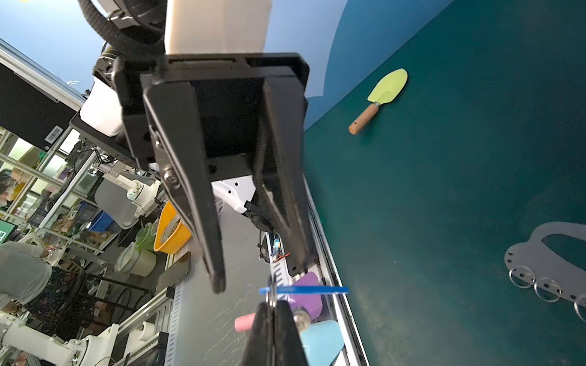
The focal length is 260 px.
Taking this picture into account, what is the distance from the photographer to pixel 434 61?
57.5 centimetres

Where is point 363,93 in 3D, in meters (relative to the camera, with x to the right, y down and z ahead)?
(0.181, -0.221, 0.680)

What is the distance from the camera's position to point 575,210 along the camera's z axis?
0.332m

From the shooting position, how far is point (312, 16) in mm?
628

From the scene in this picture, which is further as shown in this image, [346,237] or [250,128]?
[346,237]

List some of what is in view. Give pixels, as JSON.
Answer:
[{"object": "keys", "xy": [302, 290]}, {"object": "metal rings", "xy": [546, 289]}]

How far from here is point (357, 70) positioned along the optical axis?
71.9cm

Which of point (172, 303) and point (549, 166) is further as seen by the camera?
point (172, 303)

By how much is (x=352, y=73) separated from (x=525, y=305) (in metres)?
0.583

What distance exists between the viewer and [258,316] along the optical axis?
8.5 cm

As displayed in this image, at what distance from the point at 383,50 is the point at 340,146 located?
28.5 cm

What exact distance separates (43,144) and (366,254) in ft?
3.014

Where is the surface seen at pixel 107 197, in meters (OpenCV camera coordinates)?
(-1.339, 0.096, 1.766)

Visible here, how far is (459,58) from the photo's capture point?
1.768ft

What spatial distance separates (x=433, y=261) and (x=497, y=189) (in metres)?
0.128

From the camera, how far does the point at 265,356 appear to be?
7.0 cm

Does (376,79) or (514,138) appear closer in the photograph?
(514,138)

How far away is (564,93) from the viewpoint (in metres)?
0.394
